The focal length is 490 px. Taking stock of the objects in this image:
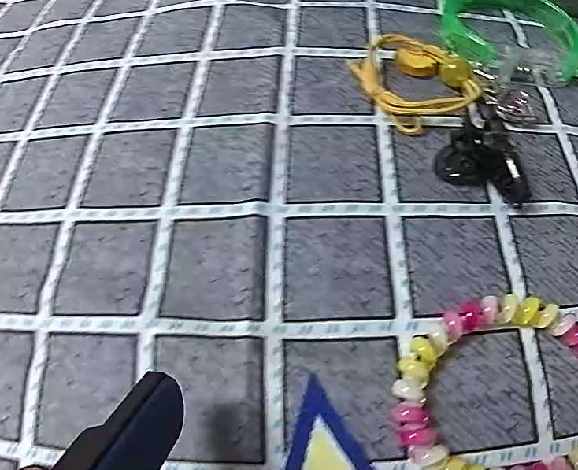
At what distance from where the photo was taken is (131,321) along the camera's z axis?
0.146 m

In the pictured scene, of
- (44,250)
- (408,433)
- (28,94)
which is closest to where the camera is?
(408,433)

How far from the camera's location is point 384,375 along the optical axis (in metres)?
0.134

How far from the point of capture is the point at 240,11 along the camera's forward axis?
0.752ft

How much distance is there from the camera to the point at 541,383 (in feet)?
0.420

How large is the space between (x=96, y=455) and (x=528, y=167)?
0.174 meters

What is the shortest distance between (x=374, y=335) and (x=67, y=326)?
99 mm

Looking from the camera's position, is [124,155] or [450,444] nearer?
[450,444]

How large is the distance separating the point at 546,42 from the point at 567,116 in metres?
0.057

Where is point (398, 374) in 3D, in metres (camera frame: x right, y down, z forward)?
(0.031, 0.040, 0.133)

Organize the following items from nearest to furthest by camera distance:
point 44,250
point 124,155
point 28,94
point 44,250 → point 124,155 → point 28,94

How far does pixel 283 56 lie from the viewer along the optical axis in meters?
0.209

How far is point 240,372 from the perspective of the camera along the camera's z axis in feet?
0.447

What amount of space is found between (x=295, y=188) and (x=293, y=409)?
0.251 ft

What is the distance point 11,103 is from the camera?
0.206 metres

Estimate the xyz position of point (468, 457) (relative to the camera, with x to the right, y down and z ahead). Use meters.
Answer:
(0.048, 0.063, 0.119)

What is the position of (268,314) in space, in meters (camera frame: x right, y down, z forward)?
(-0.007, 0.024, 0.146)

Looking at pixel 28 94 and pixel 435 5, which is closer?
pixel 28 94

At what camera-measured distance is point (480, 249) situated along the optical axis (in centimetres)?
15.4

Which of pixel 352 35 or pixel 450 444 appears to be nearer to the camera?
pixel 450 444

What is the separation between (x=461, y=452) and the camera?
12.1 centimetres

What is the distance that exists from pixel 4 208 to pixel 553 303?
0.683ft

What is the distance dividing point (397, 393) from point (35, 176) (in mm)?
160
